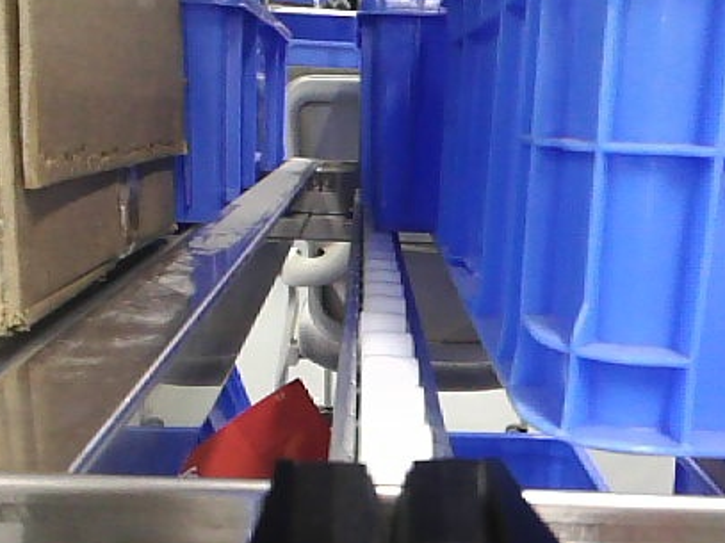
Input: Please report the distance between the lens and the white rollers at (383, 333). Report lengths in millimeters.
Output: About 370 millimeters.
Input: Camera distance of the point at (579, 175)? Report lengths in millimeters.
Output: About 242 millimeters.
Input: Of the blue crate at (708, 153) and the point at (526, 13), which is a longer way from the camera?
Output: The point at (526, 13).
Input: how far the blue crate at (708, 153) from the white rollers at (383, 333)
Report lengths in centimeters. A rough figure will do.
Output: About 17 centimeters.
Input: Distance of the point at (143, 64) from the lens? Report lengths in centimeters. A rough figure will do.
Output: About 52 centimeters.
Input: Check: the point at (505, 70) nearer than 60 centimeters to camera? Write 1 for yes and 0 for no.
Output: 1
